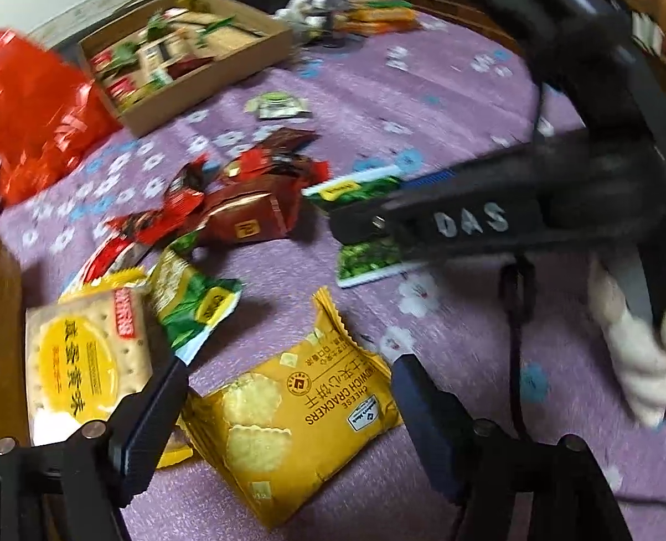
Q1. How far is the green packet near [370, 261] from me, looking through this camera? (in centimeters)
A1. About 17.4 cm

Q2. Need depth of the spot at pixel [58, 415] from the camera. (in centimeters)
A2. About 10.2 cm

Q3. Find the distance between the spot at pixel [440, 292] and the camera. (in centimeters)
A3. About 16.7 cm

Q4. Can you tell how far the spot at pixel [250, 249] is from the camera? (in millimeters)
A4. About 191 mm

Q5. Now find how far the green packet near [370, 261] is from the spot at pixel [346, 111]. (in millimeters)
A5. About 156 mm

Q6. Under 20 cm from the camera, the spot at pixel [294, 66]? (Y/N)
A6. N

